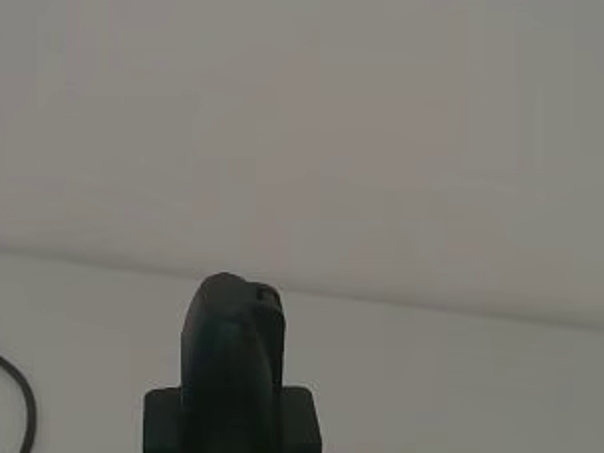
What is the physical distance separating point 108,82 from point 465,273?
240mm

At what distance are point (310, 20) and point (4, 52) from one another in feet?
0.610

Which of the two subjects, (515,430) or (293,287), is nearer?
(515,430)

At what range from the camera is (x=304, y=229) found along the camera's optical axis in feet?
1.572

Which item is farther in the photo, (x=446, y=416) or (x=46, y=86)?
(x=46, y=86)

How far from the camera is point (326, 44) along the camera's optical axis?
42.7cm

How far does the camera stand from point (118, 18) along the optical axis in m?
0.437

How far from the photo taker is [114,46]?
0.445 meters

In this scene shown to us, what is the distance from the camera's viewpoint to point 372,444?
371 mm

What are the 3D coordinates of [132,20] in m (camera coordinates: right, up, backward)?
(-0.096, 0.116, -0.436)

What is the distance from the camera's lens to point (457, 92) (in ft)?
1.411

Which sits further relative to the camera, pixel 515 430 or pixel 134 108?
pixel 134 108

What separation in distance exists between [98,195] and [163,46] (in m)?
0.111

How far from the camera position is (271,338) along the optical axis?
15.5 cm

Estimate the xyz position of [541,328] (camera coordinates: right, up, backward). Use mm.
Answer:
(132, -58, -459)

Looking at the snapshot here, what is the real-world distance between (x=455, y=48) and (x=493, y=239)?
4.49 inches

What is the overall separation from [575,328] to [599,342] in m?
0.016

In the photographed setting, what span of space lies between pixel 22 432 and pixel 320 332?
17.7cm

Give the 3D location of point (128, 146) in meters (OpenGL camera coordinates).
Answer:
(-0.107, 0.050, -0.475)

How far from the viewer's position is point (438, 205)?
1.514 feet

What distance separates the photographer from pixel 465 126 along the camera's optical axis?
43.8 cm
